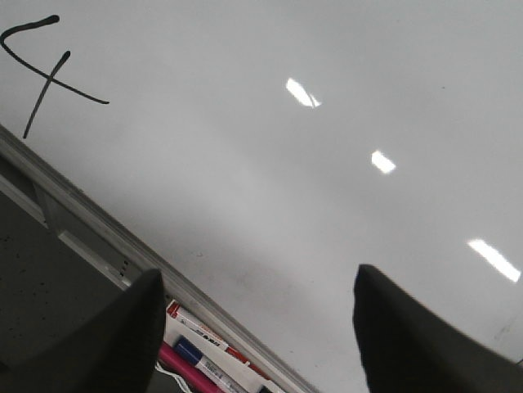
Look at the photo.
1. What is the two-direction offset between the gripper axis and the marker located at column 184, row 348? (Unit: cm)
Left by 8.8 cm, down by 26.0 cm
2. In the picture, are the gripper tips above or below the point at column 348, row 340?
Above
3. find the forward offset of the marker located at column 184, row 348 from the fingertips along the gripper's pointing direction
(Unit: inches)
Around 10.5 in
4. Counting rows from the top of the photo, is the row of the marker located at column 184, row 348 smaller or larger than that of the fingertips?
Larger
